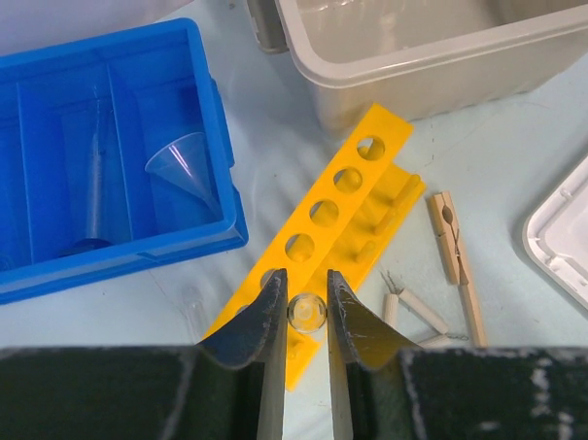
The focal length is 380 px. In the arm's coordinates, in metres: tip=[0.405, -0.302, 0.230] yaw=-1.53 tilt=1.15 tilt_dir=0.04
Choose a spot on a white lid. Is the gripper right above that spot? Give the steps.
White lid: at (573, 235)
Spot straight below the gripper: (315, 315)
Offset right in the image ≈ 0.252 m
Offset up in the image ≈ 0.072 m
Image right, in the arm's axes = (cos(yaw), sin(yaw)) = (cos(-1.53), sin(-1.53)) = (0.041, -0.999)
Image up, in the arm's axes = (-sin(yaw), cos(yaw)) = (0.999, 0.041)
Move = offset right × image right + offset up × image up = 0.252 × (0.041, -0.999) + 0.072 × (0.999, 0.041) = (0.082, -0.249) m
New position = tip + move = (0.405, -0.302) + (0.082, -0.249) = (0.487, -0.551) m
Length of the move = √(0.082² + (-0.249)²) = 0.262 m
Lined up (within 0.02 m)? 0.262 ≥ 0.02, so no
